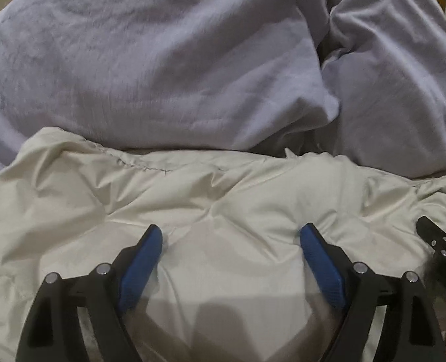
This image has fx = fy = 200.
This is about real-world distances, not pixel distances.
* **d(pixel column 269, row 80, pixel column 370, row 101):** 107mm
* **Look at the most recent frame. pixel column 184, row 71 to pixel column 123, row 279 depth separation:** 72mm
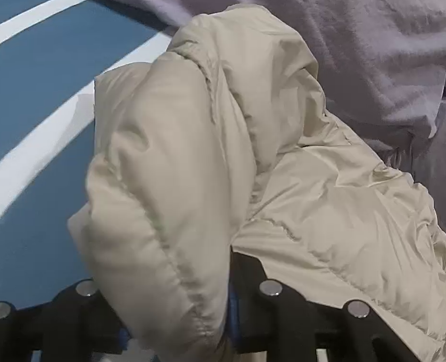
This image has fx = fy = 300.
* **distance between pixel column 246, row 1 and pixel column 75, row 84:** 209mm
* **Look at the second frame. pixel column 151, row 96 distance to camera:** 83mm
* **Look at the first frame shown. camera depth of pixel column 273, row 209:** 115mm
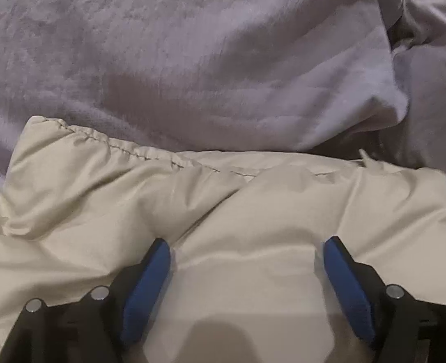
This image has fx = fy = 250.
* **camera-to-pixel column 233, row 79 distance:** 156mm
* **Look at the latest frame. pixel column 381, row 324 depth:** 61mm
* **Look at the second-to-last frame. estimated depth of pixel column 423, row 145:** 407mm
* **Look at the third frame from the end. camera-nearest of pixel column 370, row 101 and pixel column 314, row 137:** pixel column 370, row 101
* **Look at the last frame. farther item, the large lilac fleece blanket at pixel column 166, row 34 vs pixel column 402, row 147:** pixel column 402, row 147
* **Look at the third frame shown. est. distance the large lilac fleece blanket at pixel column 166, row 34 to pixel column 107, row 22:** 42mm
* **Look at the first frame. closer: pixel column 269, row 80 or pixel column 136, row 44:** pixel column 136, row 44
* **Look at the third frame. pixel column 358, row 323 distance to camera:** 71mm
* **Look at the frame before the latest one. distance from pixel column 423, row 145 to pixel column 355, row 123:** 149mm
